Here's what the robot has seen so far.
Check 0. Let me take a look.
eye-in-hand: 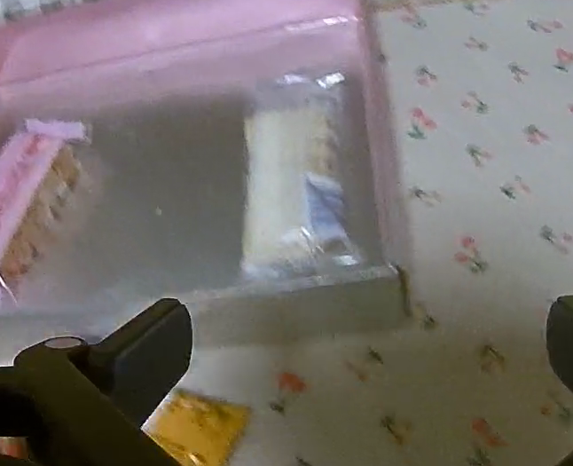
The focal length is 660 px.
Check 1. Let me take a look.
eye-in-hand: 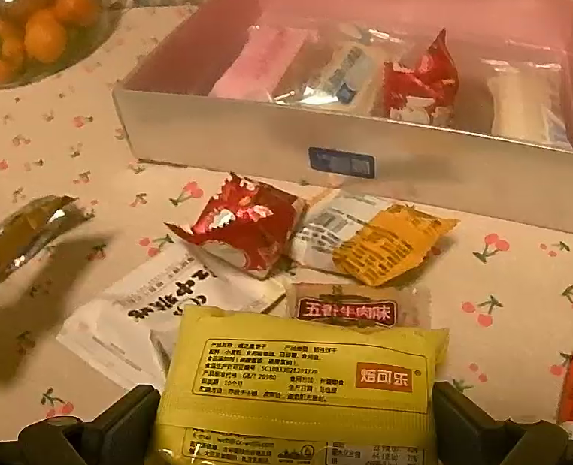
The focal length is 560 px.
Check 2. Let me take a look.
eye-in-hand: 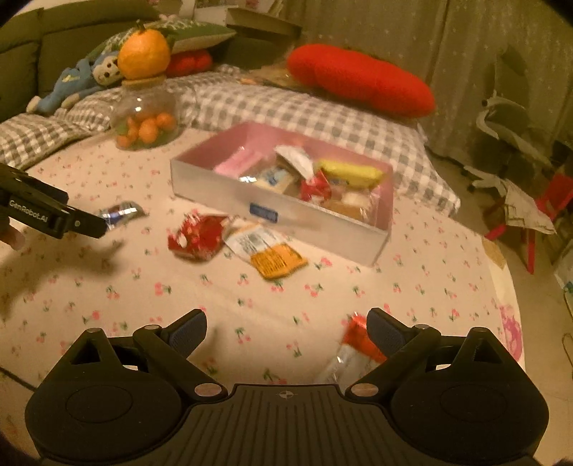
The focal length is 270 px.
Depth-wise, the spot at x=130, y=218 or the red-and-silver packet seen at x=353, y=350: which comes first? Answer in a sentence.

For the spot at x=130, y=218 versus the red-and-silver packet seen at x=353, y=350, closer to the camera is the red-and-silver packet seen at x=353, y=350.

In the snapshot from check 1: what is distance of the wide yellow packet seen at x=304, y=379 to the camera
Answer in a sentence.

The depth of the wide yellow packet seen at x=304, y=379 is 127 millimetres.

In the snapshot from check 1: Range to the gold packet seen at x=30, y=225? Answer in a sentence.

The distance from the camera to the gold packet seen at x=30, y=225 is 217 millimetres.

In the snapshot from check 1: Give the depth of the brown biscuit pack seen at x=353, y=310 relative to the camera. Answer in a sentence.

The depth of the brown biscuit pack seen at x=353, y=310 is 182 millimetres.

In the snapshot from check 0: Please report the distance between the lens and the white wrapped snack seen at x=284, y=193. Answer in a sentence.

Along the camera's viewing axis, the white wrapped snack seen at x=284, y=193 is 279 millimetres out.

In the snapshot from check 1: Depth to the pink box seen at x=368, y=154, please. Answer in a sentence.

The distance from the camera to the pink box seen at x=368, y=154 is 256 millimetres.

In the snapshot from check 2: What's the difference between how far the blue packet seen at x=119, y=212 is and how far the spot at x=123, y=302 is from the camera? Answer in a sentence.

Measured from the camera, the blue packet seen at x=119, y=212 sits behind the spot at x=123, y=302 by 63 millimetres.

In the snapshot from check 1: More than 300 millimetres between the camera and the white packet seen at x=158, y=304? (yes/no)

no

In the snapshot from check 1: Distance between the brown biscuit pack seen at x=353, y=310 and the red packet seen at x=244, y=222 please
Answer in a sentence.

A straight line from the brown biscuit pack seen at x=353, y=310 to the red packet seen at x=244, y=222 would be 57 millimetres long.

